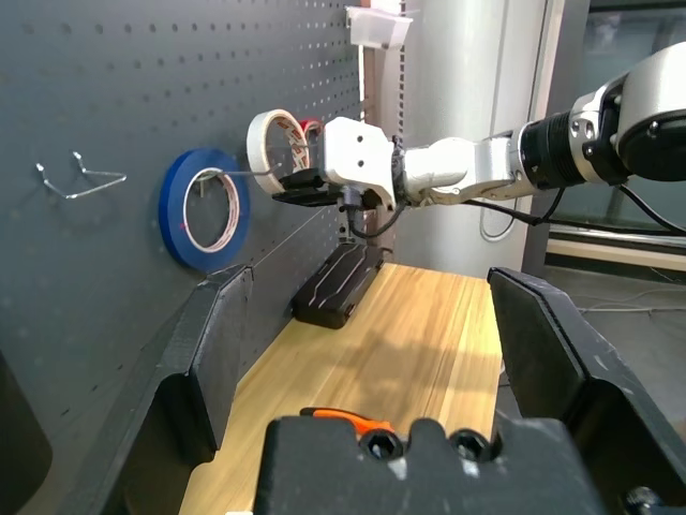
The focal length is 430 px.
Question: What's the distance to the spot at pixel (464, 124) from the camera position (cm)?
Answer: 95cm

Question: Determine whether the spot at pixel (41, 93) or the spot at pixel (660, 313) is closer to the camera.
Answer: the spot at pixel (41, 93)

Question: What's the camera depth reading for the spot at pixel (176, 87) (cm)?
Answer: 36cm

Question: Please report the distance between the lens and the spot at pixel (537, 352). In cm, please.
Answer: 9cm

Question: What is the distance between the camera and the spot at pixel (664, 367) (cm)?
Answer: 142cm

